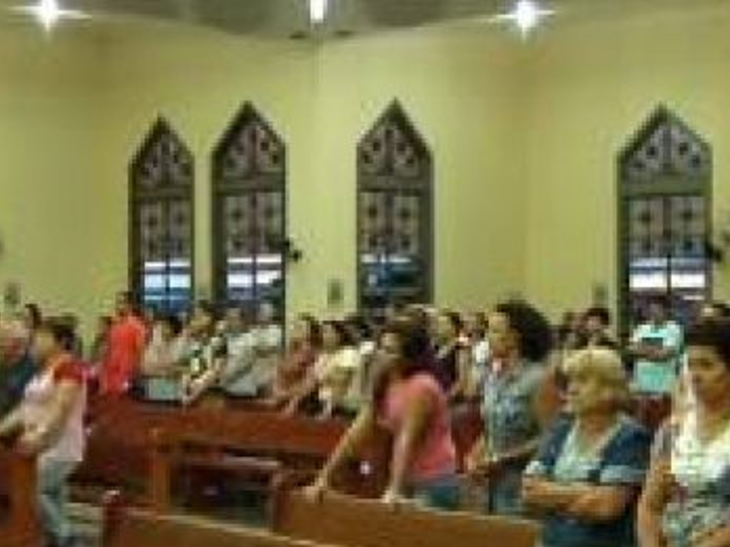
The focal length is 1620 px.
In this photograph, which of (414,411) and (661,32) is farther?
(661,32)

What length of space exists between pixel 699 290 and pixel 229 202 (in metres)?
5.56

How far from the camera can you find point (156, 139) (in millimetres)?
20379

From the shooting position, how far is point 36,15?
1966 cm

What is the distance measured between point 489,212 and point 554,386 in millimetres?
13469

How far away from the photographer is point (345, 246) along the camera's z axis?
60.7 ft

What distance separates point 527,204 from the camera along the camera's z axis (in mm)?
20486

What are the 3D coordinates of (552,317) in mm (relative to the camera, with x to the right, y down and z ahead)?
(2317, 551, 20343)

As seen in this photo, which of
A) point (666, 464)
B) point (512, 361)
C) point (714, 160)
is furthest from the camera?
point (714, 160)

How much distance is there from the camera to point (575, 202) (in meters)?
19.9

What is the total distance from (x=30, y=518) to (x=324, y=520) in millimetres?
2698

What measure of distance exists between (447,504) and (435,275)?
1285 cm

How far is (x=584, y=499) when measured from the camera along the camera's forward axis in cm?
444

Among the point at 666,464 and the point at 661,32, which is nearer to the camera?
the point at 666,464

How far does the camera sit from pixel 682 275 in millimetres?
18854

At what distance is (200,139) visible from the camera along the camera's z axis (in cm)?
1972

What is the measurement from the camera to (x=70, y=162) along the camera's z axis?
20571 millimetres

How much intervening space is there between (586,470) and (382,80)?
14.7 metres

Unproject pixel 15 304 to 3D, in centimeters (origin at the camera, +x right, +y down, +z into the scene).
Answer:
(-429, 38, 1961)

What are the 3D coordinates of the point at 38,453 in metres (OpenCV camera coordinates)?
(-1.68, 0.93, 8.24)

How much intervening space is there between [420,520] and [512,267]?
49.1 feet

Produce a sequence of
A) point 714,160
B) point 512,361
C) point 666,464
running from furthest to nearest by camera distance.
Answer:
point 714,160
point 512,361
point 666,464
